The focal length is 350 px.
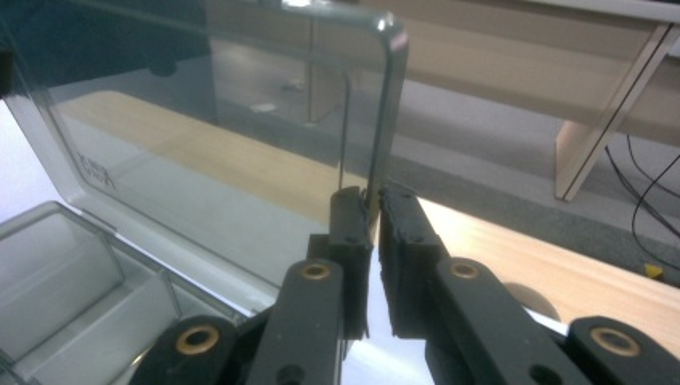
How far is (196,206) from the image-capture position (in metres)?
0.199

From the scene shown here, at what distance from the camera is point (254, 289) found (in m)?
0.202

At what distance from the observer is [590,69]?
1.173 meters

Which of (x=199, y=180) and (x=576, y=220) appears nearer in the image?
(x=199, y=180)

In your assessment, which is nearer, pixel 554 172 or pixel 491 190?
pixel 491 190

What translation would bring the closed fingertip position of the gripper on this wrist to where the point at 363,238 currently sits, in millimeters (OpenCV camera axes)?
(-3, 2, -32)

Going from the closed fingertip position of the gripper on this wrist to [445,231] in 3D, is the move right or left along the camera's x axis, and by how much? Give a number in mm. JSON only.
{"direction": "right", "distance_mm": 83}

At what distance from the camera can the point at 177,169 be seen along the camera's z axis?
0.616ft

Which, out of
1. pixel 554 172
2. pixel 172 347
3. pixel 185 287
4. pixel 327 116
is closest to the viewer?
pixel 172 347

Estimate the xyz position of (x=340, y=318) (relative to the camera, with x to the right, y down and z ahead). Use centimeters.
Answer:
(0.0, 2.2, 6.2)

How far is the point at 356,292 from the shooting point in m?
0.079

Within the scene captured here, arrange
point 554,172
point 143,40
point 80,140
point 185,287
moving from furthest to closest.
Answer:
1. point 554,172
2. point 80,140
3. point 185,287
4. point 143,40

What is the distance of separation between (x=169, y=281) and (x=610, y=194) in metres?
1.811

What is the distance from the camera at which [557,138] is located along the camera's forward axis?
1851mm

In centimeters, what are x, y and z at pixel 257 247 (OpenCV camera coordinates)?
(-4.5, 3.0, 19.2)

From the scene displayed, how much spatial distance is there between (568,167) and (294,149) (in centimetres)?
161.3

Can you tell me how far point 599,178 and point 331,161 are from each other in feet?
6.175

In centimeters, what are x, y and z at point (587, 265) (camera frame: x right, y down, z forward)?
(20.3, 5.8, 28.2)

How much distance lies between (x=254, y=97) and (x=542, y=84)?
1.438m

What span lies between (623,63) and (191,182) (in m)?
1.432

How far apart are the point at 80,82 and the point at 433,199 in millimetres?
1319

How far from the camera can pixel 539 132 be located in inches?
75.73

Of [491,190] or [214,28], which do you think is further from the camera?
[491,190]

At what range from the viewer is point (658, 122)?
1146mm

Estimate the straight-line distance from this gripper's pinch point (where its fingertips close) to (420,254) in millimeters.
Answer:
38

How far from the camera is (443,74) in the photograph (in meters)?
1.423

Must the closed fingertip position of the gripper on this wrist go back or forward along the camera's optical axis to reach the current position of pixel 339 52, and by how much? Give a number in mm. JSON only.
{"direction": "back", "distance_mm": 23}
